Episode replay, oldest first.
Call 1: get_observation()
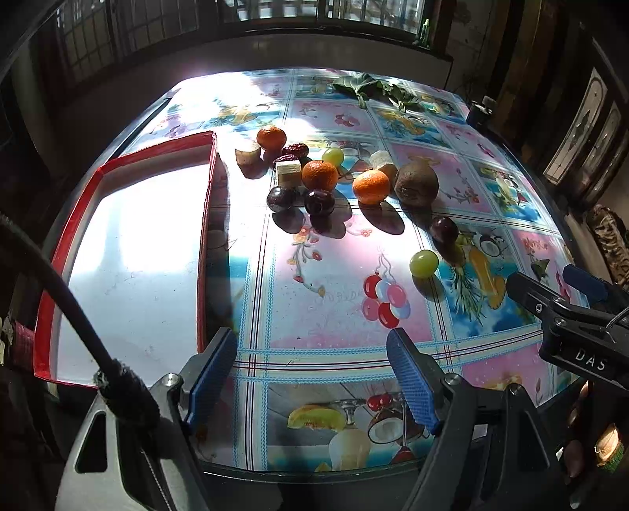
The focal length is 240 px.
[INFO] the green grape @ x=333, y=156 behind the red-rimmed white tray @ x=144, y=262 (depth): 6.2 centimetres.
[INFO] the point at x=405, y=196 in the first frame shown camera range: 22.2 centimetres.
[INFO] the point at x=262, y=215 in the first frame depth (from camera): 22.0 centimetres.
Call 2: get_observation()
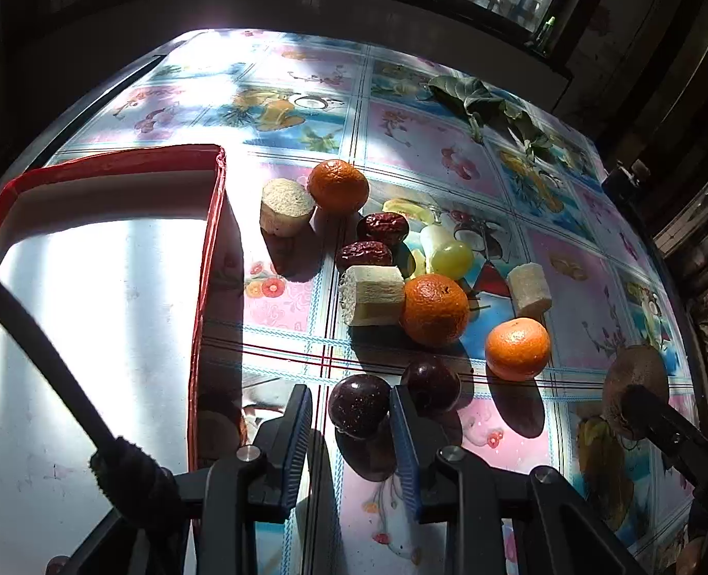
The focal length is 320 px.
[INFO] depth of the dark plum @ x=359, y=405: 11.3 centimetres.
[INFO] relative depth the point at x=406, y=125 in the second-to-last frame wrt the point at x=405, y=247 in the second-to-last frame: 13.9 centimetres.
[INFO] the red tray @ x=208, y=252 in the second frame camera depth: 12.5 centimetres.
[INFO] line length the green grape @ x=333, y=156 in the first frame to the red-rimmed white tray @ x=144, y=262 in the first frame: 22.2 centimetres.
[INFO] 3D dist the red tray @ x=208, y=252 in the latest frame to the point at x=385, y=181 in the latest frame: 14.5 centimetres.
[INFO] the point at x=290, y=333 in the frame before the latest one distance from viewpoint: 16.5 centimetres.
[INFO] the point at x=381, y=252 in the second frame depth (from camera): 16.1 centimetres.
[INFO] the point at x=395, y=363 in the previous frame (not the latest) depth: 10.6 centimetres.
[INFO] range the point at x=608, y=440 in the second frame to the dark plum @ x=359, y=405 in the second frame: 19.4 centimetres.
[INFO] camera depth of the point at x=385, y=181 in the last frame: 22.4 centimetres.
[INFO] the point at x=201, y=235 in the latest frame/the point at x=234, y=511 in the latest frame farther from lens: The point at x=201, y=235 in the latest frame.
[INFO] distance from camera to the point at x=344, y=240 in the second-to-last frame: 20.9 centimetres.
